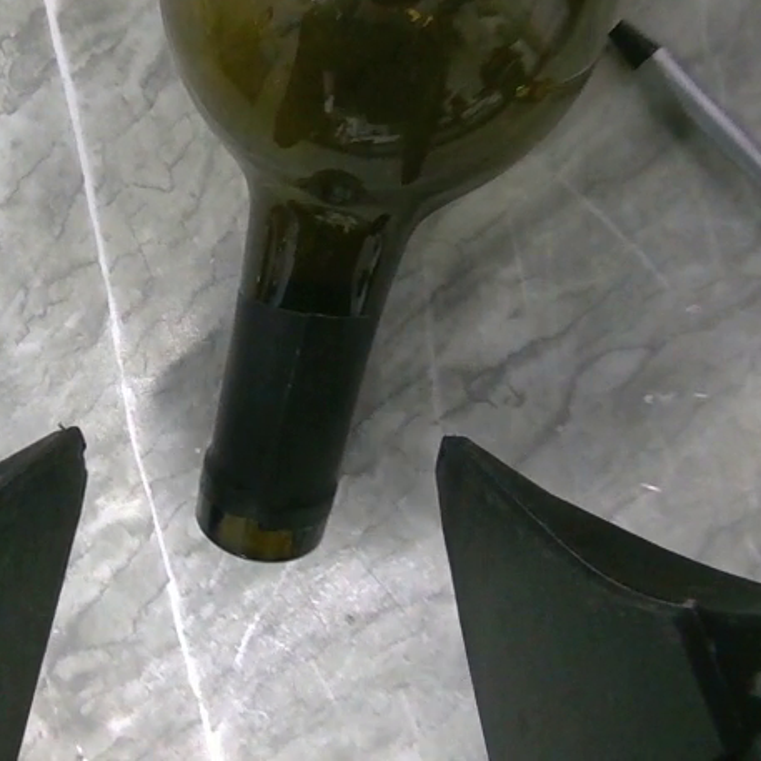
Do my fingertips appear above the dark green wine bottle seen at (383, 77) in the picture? no
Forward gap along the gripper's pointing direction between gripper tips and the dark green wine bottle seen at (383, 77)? 1.6 centimeters
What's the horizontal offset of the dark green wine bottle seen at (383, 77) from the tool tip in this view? right 2.0 centimeters
